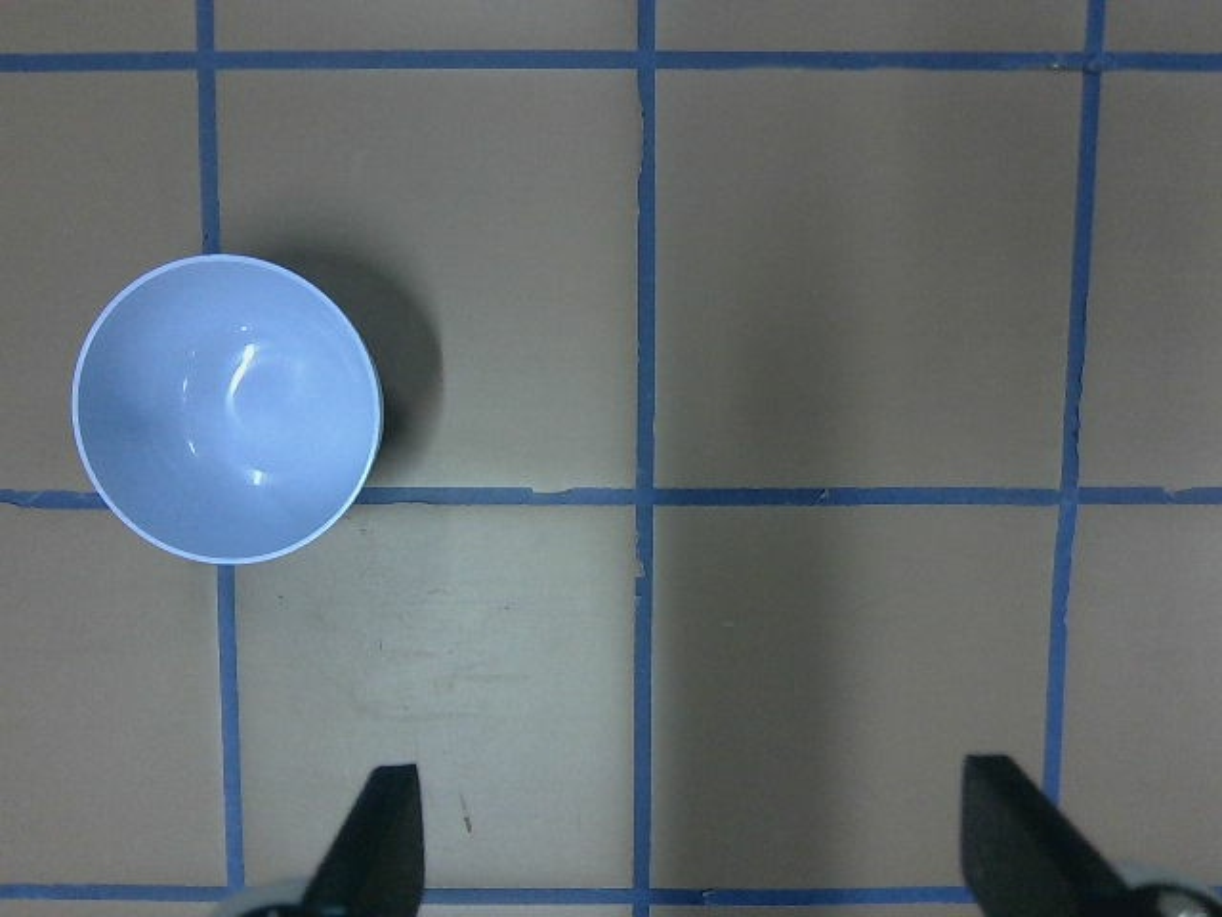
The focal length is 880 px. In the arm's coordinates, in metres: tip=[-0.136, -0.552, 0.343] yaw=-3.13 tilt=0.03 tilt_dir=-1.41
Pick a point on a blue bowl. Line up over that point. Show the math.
Blue bowl: pixel (230, 411)
Spot straight below the gripper: (641, 517)
Error right in the image ≈ -0.225 m
Error up in the image ≈ 0.062 m
Image right, in the arm's axes = (cos(yaw), sin(yaw)) = (cos(-3.13), sin(-3.13)) = (-1.000, -0.012)
Image up, in the arm's axes = (-sin(yaw), cos(yaw)) = (0.012, -1.000)
Move = error right · image right + error up · image up = -0.225 · (-1.000, -0.012) + 0.062 · (0.012, -1.000) = (0.226, -0.059) m
Goal = tip + move = (-0.136, -0.552) + (0.226, -0.059) = (0.090, -0.611) m
Distance to move = √(0.226² + (-0.059)²) = 0.234 m
Lined up to begin with (within 0.02 m)? 0.234 ≥ 0.02, so no
